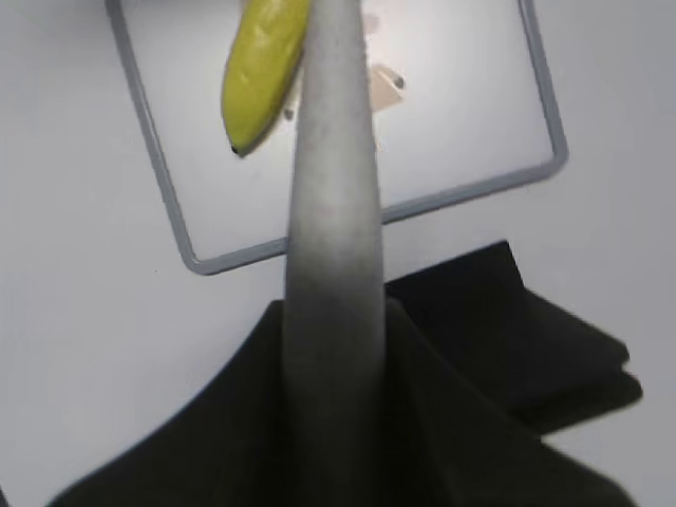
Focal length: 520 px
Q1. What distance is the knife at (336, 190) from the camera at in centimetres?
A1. 9.1 centimeters

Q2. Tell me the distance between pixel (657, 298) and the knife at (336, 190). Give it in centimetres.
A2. 27.5 centimeters

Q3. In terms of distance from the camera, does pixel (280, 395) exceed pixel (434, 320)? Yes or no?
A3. No

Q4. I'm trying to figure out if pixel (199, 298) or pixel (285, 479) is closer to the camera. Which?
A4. Pixel (285, 479)

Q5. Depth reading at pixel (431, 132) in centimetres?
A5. 28.3 centimeters

